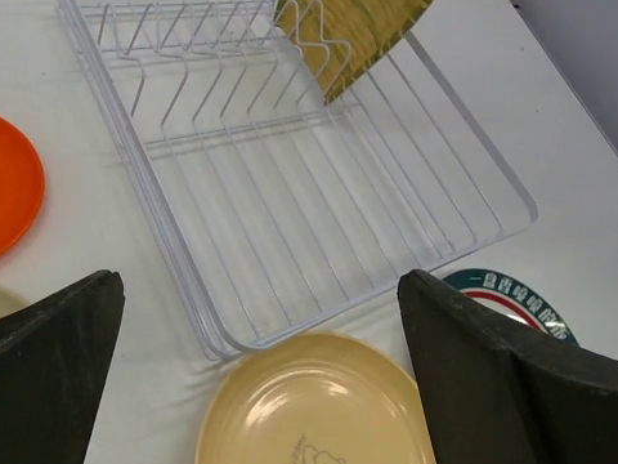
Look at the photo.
how far is it pixel (331, 170) to pixel (376, 169)
[m]
Answer: 0.056 meters
How far off is pixel (202, 79) from pixel (66, 130) in m?
Answer: 0.152 meters
Which sits closer to the camera, pixel (325, 429) or pixel (376, 169), in this frame?
Answer: Pixel (325, 429)
What is the distance between the camera and pixel (581, 142) in m?
Answer: 0.737 meters
